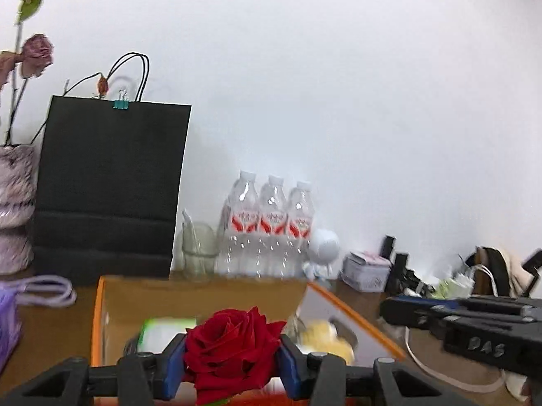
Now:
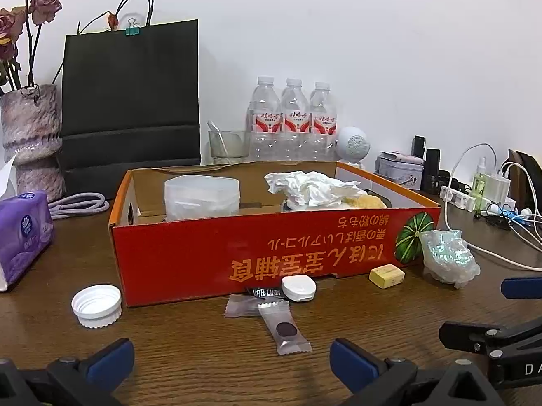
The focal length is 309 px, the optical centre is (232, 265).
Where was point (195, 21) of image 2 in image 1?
[188, 107]
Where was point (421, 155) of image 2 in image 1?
[389, 256]
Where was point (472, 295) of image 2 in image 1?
out of view
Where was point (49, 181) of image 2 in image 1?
[17, 251]
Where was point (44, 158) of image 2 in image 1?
[13, 228]
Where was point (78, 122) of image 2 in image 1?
[52, 197]
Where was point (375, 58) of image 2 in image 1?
[360, 157]
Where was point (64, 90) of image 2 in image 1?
[42, 156]
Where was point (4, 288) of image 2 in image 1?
out of view
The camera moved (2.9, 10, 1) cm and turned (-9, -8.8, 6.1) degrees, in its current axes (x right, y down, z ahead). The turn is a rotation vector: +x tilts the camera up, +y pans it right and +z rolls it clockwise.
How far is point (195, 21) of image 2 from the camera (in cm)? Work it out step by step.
Same point in image 1: (188, 107)
Lens distortion: too large to triangulate
Estimated depth ≈ 40.8 cm
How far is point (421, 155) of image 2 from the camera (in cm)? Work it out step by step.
Same point in image 1: (389, 256)
Lens distortion: too large to triangulate
Estimated depth ≈ 67.7 cm
